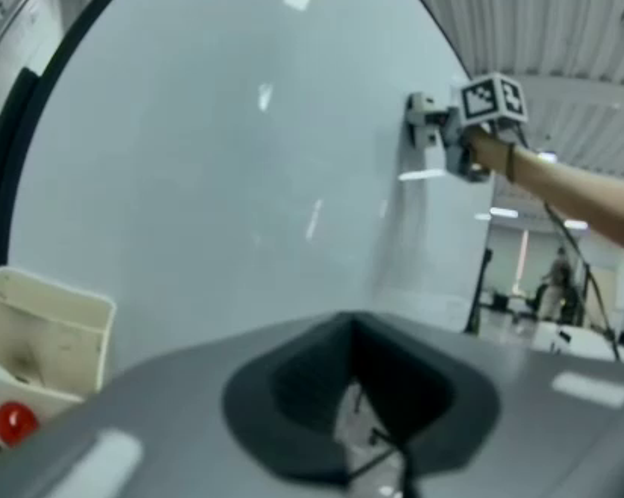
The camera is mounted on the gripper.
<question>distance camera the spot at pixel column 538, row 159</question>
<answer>roughly 21.4 cm</answer>
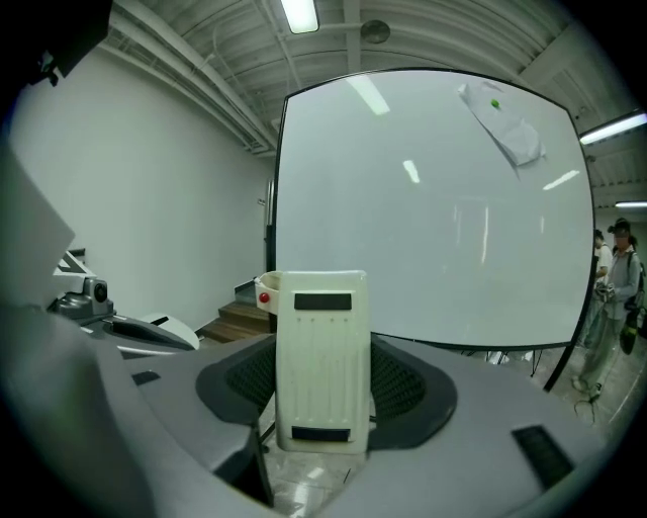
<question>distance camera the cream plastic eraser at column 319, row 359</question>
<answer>roughly 7.2 cm</answer>
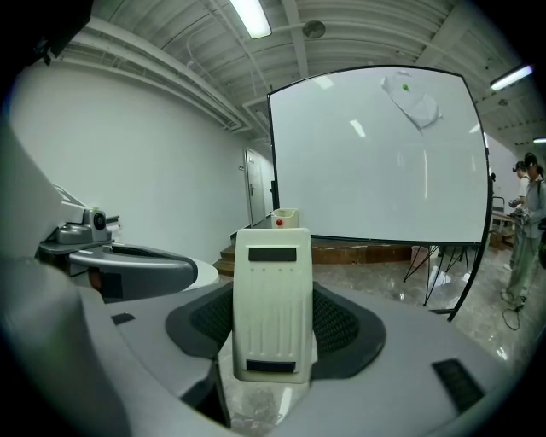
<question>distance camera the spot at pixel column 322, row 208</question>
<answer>roughly 63.0 cm</answer>
